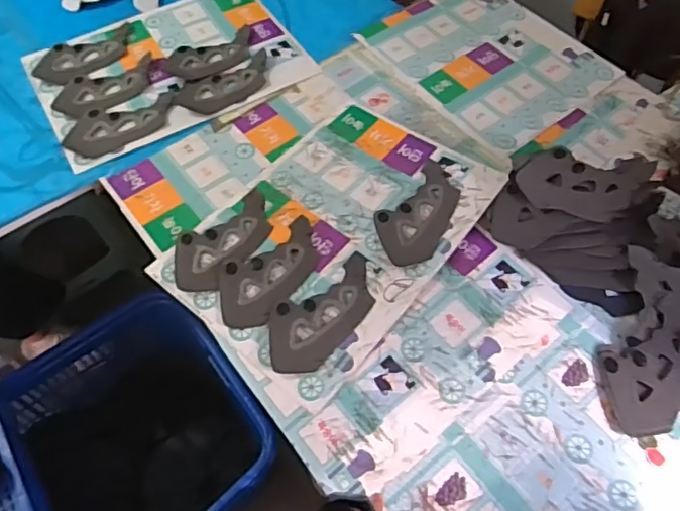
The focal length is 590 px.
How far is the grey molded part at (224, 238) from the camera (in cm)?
103.4
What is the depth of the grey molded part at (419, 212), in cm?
105.6
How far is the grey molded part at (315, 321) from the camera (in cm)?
95.2
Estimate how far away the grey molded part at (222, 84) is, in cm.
124.2
